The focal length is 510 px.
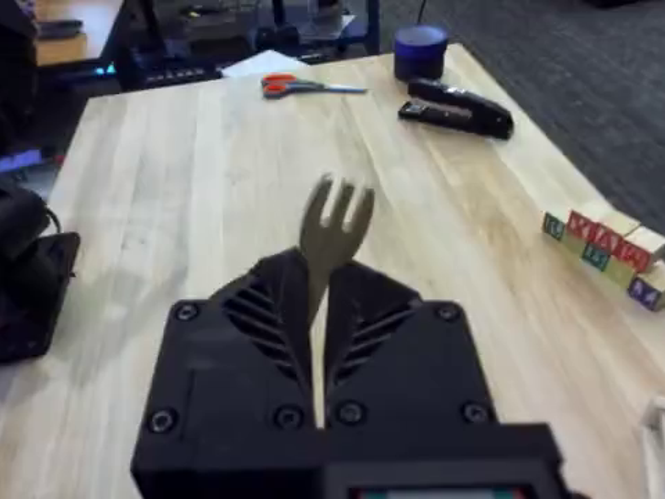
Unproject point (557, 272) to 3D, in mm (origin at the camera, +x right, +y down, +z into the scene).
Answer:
(254, 26, 582)

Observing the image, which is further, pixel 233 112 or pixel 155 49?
pixel 155 49

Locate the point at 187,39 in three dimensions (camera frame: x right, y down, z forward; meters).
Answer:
(-0.600, -0.871, 2.066)

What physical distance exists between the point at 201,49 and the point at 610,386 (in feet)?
6.578

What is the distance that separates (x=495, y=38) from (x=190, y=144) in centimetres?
275.4

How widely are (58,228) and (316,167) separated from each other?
375mm

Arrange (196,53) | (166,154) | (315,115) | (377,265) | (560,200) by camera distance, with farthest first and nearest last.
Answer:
1. (196,53)
2. (315,115)
3. (166,154)
4. (560,200)
5. (377,265)

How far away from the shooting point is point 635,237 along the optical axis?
0.535 meters

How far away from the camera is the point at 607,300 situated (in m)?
0.550

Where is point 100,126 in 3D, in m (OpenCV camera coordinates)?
(-0.422, -0.223, 0.903)

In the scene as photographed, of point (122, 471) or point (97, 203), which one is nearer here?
point (122, 471)

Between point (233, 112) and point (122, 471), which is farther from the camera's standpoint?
point (233, 112)

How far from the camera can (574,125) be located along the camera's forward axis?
2330mm

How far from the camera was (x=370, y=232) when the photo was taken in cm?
64.7

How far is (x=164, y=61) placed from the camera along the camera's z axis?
2002 mm

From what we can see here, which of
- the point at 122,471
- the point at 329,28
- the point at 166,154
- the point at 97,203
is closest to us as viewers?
the point at 122,471

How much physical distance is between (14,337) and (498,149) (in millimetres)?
683

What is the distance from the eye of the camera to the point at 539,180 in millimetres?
703

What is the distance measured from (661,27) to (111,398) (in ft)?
11.767

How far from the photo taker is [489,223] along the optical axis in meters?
0.647

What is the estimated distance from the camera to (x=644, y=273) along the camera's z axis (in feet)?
1.746

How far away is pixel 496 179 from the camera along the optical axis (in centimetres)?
71.2

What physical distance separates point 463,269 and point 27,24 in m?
0.492
